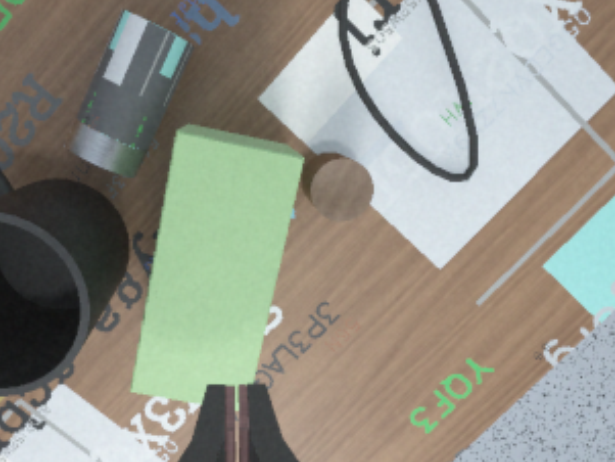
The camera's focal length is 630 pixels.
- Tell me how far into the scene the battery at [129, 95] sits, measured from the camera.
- About 250 mm.
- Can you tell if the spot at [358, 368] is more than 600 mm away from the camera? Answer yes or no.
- no
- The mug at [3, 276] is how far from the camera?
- It's about 285 mm away.
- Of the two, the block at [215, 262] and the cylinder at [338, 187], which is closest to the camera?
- The block is nearer.
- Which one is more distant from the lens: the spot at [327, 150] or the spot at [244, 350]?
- The more distant is the spot at [327, 150].
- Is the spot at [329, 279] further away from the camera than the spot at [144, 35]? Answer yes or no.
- yes
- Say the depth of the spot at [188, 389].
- I'd say 236 mm.
